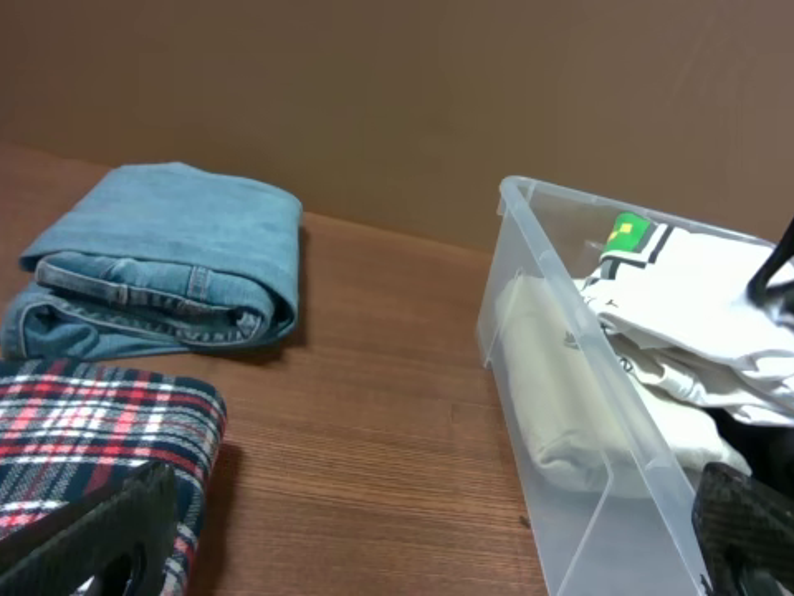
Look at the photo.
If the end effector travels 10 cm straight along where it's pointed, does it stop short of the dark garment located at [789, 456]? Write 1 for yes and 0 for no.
1
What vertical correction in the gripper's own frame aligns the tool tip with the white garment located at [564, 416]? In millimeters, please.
down by 112 mm
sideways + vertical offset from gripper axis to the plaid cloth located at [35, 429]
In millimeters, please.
left by 172 mm and down by 77 mm
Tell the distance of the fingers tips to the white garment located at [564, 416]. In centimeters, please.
20.8 cm
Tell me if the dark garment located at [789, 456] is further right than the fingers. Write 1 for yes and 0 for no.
1
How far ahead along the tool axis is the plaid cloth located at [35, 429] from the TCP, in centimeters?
10.7 cm
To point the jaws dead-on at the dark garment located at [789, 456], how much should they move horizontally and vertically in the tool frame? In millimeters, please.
right by 202 mm and down by 145 mm
